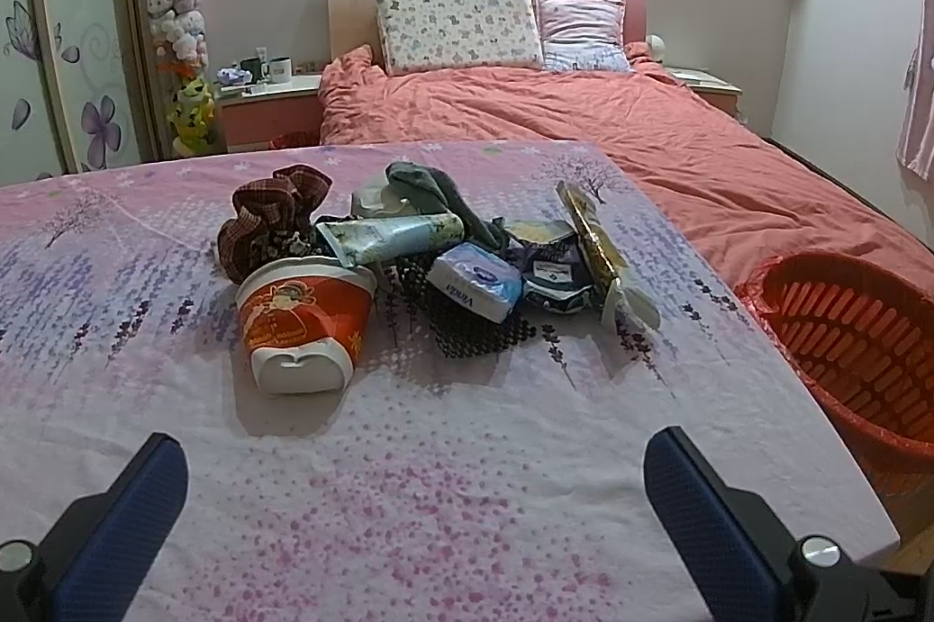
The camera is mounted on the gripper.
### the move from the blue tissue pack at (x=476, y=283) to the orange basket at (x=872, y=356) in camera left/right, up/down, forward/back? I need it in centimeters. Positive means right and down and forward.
(45.6, 7.7, 11.8)

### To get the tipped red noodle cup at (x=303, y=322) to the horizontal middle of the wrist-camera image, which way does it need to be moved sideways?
right

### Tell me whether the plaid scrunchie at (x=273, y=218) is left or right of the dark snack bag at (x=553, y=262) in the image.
left

